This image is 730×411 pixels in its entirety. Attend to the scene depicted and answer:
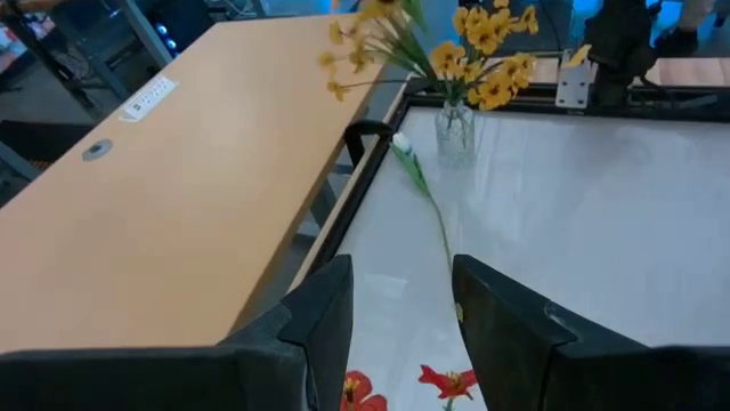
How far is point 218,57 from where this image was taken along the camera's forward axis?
3.719 ft

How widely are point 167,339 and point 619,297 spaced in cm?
61.2

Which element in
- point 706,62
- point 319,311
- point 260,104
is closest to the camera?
point 319,311

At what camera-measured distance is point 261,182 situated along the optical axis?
711 millimetres

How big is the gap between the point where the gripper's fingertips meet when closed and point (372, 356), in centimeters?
40.5

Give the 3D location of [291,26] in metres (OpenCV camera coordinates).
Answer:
(-0.247, -0.583, 1.176)

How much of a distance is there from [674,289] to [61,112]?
4.40 metres

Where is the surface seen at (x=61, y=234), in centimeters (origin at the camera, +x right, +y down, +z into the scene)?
(-61.9, 5.1, 73.5)

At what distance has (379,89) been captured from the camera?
880 mm

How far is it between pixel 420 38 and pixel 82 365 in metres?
0.56

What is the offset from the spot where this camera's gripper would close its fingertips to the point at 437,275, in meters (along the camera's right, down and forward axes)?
(0.089, 0.076, 0.420)

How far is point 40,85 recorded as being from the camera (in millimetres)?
3909

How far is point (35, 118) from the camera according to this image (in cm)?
337.5

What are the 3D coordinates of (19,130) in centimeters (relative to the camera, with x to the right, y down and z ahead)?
(-311.3, -69.9, 326.5)

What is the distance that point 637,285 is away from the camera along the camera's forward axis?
45.9 cm

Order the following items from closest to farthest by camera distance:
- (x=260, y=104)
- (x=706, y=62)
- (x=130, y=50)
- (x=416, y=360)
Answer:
(x=416, y=360) < (x=706, y=62) < (x=260, y=104) < (x=130, y=50)

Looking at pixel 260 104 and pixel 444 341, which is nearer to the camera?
pixel 444 341

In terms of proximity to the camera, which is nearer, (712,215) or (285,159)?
(712,215)

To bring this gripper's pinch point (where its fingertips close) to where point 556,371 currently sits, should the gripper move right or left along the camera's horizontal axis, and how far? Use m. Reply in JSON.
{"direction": "right", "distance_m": 0.019}

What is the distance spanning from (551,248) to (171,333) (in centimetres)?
55.9

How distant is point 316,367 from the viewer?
0.07m

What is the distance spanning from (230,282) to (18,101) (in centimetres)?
479.1

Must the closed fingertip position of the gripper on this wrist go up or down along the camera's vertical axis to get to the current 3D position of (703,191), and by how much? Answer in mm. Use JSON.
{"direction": "up", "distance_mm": 45}

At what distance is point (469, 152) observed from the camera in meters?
0.65

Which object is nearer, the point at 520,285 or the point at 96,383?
the point at 96,383

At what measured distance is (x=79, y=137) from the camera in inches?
115.47

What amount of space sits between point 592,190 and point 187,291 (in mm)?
650
